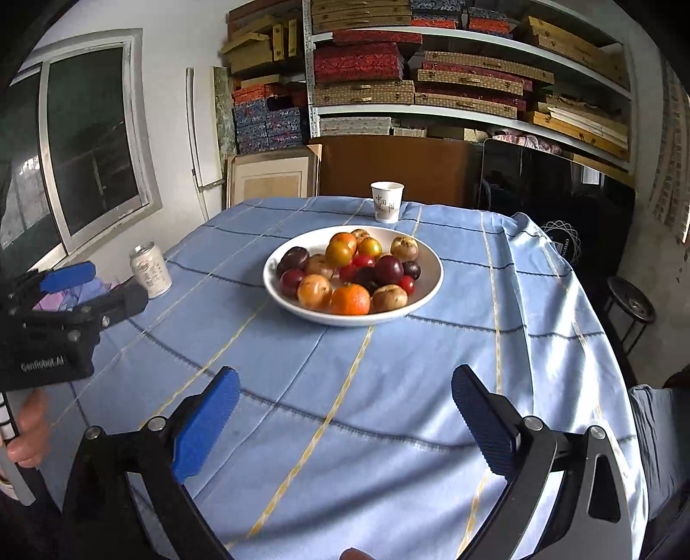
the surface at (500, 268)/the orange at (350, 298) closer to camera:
The orange at (350, 298).
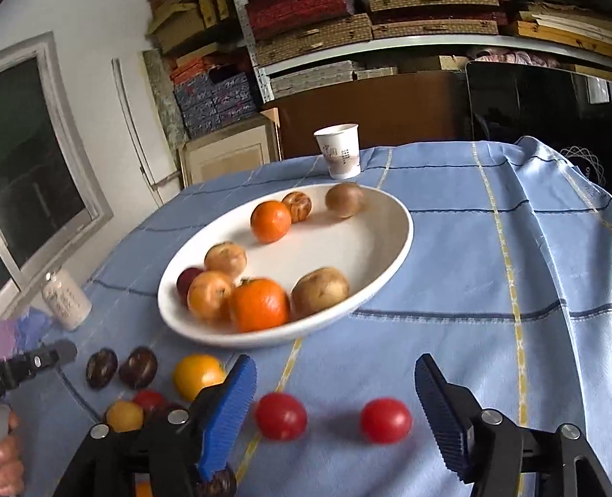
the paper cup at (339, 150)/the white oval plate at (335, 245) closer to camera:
The white oval plate.
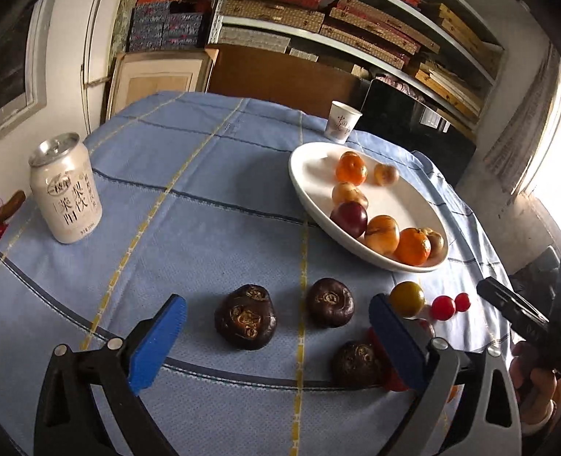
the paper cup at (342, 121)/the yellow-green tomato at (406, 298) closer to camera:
The yellow-green tomato.
